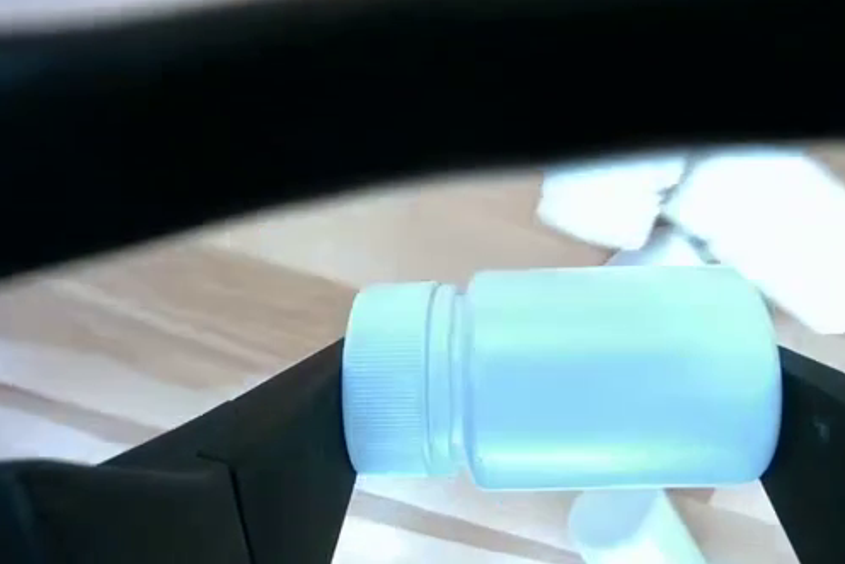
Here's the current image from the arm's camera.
Q: Of the bottle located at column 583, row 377 and the ribbed cap located at column 387, row 336, which object has the smaller physical size?
A: The ribbed cap
Q: To put the bottle where the ribbed cap located at column 387, row 336 is, should it go right or left in the photo?
A: Left
